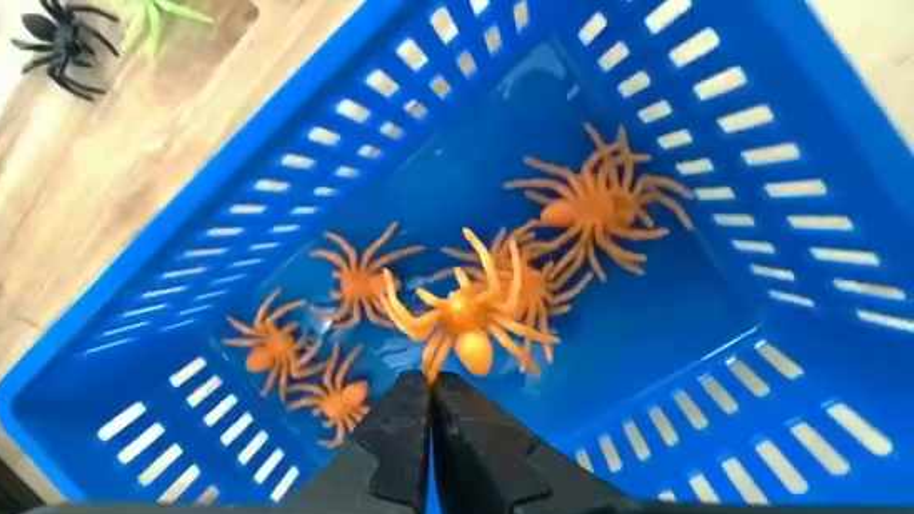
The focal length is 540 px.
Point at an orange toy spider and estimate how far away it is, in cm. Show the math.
Location: (271, 341)
Opposite edges: (257, 312), (305, 376)
Apparent size = sqrt((305 - 257)^2 + (376 - 312)^2) = 80 px
True size ≈ 2.2 cm
Depth = focal length * true size / apparent size = 540 * 2.2 / 80 = 14.8 cm
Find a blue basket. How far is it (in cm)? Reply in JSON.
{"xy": [723, 391], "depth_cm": 12.2}
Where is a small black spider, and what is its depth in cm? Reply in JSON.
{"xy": [59, 32], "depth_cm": 14.6}
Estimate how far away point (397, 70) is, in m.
0.094
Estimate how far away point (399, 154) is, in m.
0.130
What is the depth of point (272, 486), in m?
0.150
